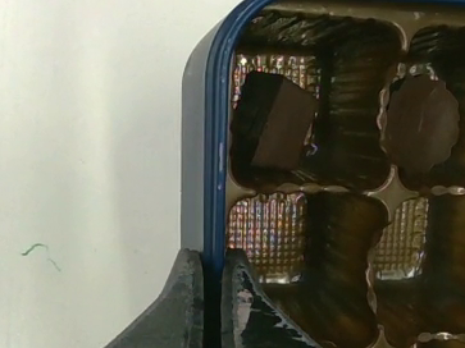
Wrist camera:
Q: Planning a pinch grasp: is the brown chocolate at pixel (420, 114) narrower than the 0.05 metres finger gap?
A: yes
Q: depth from camera for the brown chocolate at pixel (420, 114)
A: 0.18 metres
